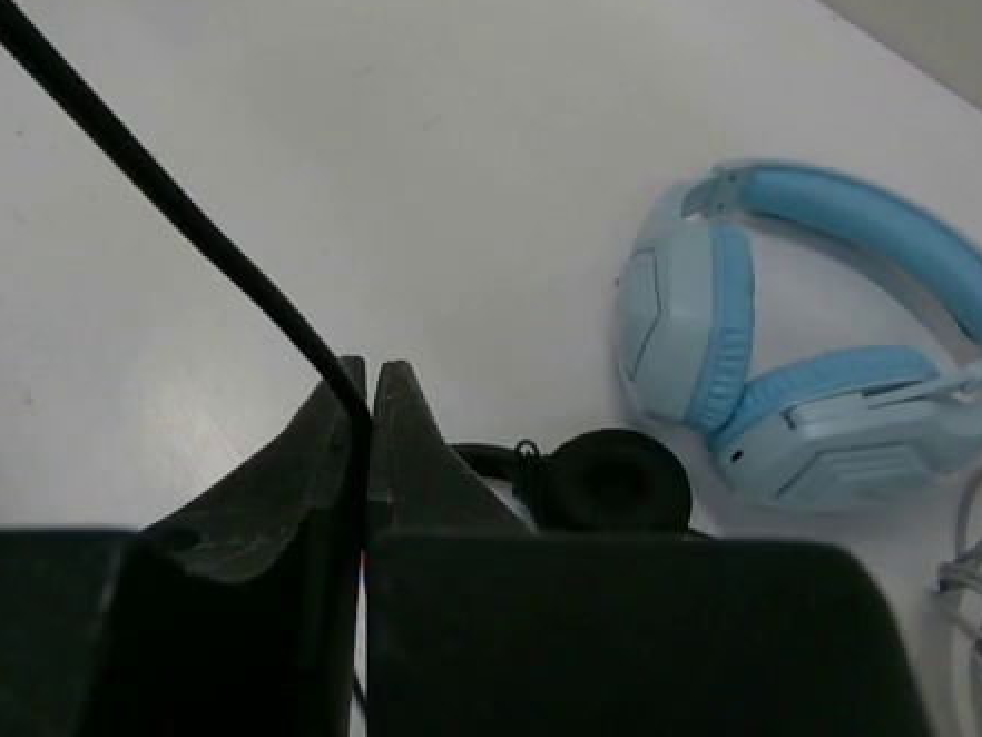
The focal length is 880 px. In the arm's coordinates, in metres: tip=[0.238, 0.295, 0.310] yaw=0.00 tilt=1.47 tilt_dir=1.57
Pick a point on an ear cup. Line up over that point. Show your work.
Ear cup: pixel (880, 368)
Where the gripper would land: (381, 678)
Gap right in the image ≈ 0.218 m
Gap up in the image ≈ 0.113 m
Image right, in the arm's axes = (cos(yaw), sin(yaw)) = (cos(0.00), sin(0.00)) = (1.000, 0.000)
Image up, in the arm's axes = (-sin(yaw), cos(yaw)) = (0.000, 1.000)
Move = gap right × image right + gap up × image up = 0.218 × (1.000, 0.000) + 0.113 × (0.000, 1.000) = (0.218, 0.113) m
Goal = tip + move = (0.238, 0.295) + (0.218, 0.113) = (0.456, 0.408) m
Length of the move = √(0.218² + 0.113²) = 0.246 m
Lined up before the move (within 0.02 m)? 0.246 ≥ 0.02, so no
